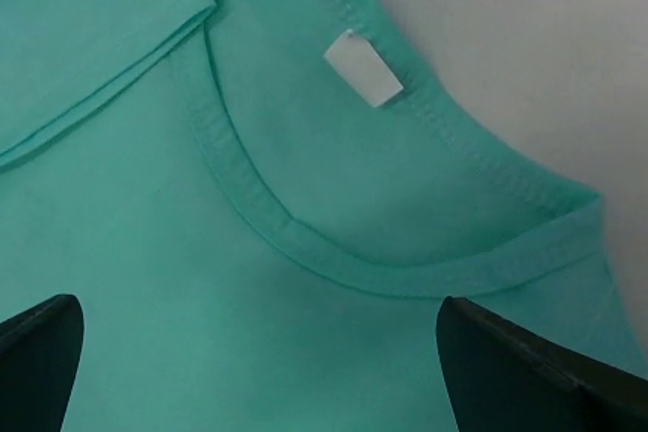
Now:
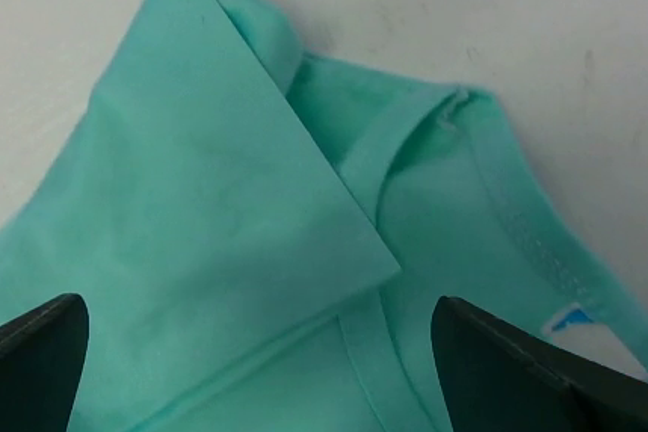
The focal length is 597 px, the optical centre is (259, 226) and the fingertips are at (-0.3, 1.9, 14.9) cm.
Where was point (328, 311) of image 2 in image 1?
[162, 47]
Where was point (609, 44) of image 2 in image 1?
out of view
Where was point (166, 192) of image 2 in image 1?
out of view
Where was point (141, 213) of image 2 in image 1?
out of view
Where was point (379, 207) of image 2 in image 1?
out of view
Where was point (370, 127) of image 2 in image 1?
out of view
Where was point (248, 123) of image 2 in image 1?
out of view
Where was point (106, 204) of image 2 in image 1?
out of view
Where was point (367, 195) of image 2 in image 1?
out of view
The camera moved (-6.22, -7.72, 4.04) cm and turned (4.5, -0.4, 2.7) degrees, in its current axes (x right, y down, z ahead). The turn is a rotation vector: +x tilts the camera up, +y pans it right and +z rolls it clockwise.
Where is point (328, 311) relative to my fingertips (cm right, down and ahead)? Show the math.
Same point in image 1: (162, 47)
Lens distortion: small
Without the rotation = (162, 47) rotated by (-4.5, 0.4, -2.7) degrees = (161, 102)
Parallax in y = 102 - 311 = -209 px
Pixels from centre = 102 - 226 = -124 px
Depth = (focal length * move down - pixels from centre * move ahead) / parallax = (597 * (-7.72) - (-124) * 4.04) / (-209) = (-4608.84 - (-500.96)) / (-209) = -4107.88 / (-209) = 19.7 cm
Right of the camera = (x - centre x) * depth / focal length = (328 - 259) * 19.7 / 597 = 2.3 cm
Down from the camera = (y - centre y) * depth / focal length = (311 - 226) * 19.7 / 597 = 2.8 cm
Offset = (right, down, depth) - fingertips = (2.3, 2.8, 19.7) - (-0.3, 1.9, 14.9) = (2.6, 0.9, 4.8) cm
Between the fingers? no
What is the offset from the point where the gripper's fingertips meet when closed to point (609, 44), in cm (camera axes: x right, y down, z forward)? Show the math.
Same point in image 1: out of view, so can't triangulate
Depth: about 18.4 cm
Right of the camera = (x - centre x) * depth / focal length = (609 - 259) * 18.4 / 597 = 10.8 cm
Down from the camera = (y - centre y) * depth / focal length = (44 - 226) * 18.4 / 597 = -5.6 cm
Offset = (right, down, depth) - fingertips = (10.8, -5.6, 18.4) - (-0.3, 1.9, 14.9) = (11.1, -7.5, 3.5) cm
Between the fingers? no
